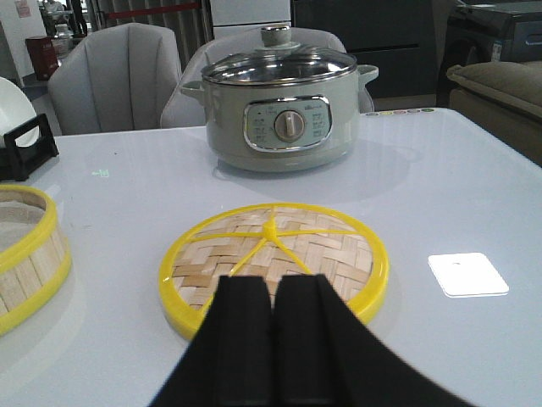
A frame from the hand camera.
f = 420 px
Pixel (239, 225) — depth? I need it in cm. That's 44 centimeters.
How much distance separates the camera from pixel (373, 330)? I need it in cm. Close to 34 centimeters.
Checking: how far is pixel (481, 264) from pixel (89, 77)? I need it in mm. Around 1462 millimeters.
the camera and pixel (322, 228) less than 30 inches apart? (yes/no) yes
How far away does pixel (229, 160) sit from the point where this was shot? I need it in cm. I'd estimate 62 centimeters.
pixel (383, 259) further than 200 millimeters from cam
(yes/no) yes
